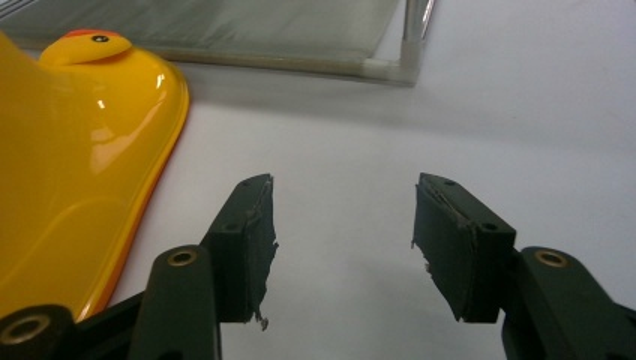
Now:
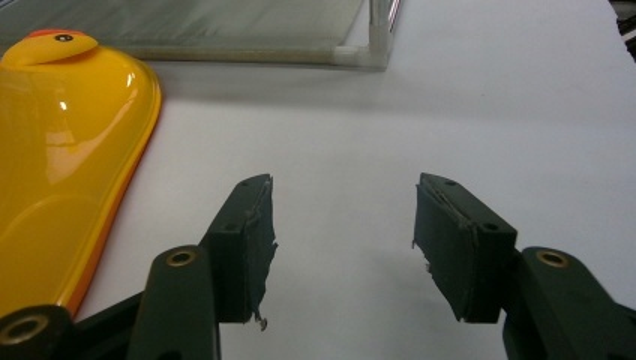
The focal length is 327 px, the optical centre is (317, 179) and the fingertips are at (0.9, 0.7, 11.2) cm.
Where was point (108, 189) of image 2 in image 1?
[137, 192]
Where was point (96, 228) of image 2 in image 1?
[124, 230]
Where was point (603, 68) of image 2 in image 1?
out of view
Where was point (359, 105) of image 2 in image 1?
[383, 119]
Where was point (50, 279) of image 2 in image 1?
[80, 278]
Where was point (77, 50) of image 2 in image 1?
[112, 51]
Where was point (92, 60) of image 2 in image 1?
[125, 61]
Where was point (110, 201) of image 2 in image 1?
[138, 204]
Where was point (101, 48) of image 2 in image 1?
[134, 50]
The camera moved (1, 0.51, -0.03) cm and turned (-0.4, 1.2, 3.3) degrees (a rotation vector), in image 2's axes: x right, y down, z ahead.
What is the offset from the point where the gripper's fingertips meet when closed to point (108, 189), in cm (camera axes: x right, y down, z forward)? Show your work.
Same point in image 1: (137, 192)
Lens distortion: small
With the camera's turn undone = (137, 192) rotated by (0.4, -1.2, -3.3) degrees = (129, 201)
Disparity in x = 129 - 108 = 21 px
Pixels from centre = 129 - 317 = -188 px
Depth = (focal length × move right - pixels from centre × move ahead) / disparity = (327 × 1 - (-188) × (-0.03)) / 21 = (327 - 5.64) / 21 = 321.36 / 21 = 15.3 cm
Right of the camera = (x - centre x) × depth / focal length = (108 - 317) × 15.3 / 327 = -9.8 cm
Down from the camera = (y - centre y) × depth / focal length = (189 - 179) × 15.3 / 327 = 0.5 cm
Offset = (right, down, depth) - fingertips = (-9.8, 0.5, 15.3) - (0.9, 0.7, 11.2) = (-10.7, -0.2, 4.1) cm
Would closing now pinch that exact spot? no
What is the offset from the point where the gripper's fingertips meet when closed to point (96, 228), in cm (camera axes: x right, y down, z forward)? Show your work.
Same point in image 1: (124, 230)
Lens distortion: small
With the camera's turn undone = (124, 230) rotated by (0.4, -1.2, -3.3) degrees = (118, 240)
Disparity in x = 118 - 96 = 22 px
Pixels from centre = 118 - 317 = -199 px
Depth = (focal length × move right - pixels from centre × move ahead) / disparity = (327 × 1 - (-199) × (-0.03)) / 22 = (327 - 5.97) / 22 = 321.03 / 22 = 14.6 cm
Right of the camera = (x - centre x) × depth / focal length = (96 - 317) × 14.6 / 327 = -9.9 cm
Down from the camera = (y - centre y) × depth / focal length = (228 - 179) × 14.6 / 327 = 2.2 cm
Offset = (right, down, depth) - fingertips = (-9.9, 2.2, 14.6) - (0.9, 0.7, 11.2) = (-10.8, 1.5, 3.4) cm
Would closing now pinch that exact spot? no
